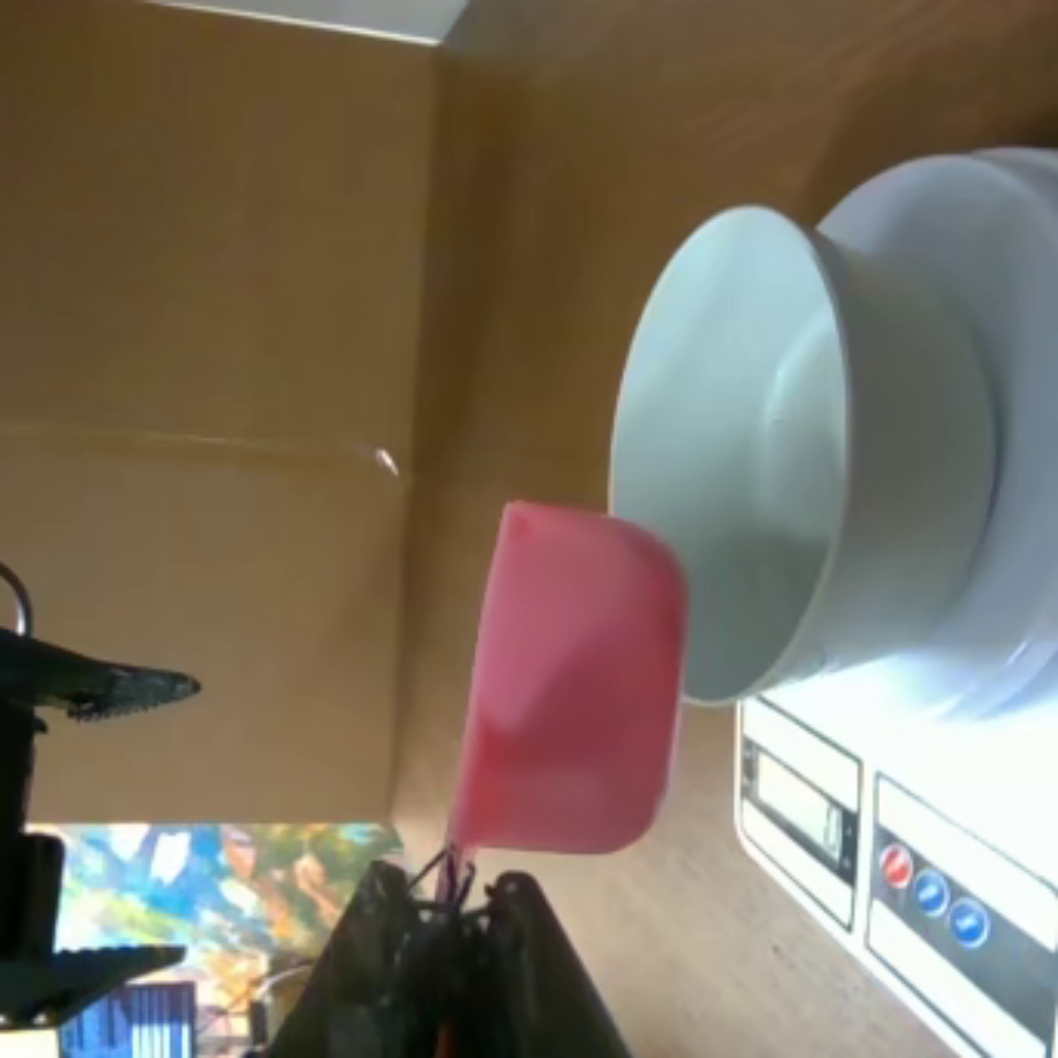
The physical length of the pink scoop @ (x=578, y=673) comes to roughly 37 mm.
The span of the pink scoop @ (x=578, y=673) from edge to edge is 22 mm.
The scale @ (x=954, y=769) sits 246 mm from the camera.
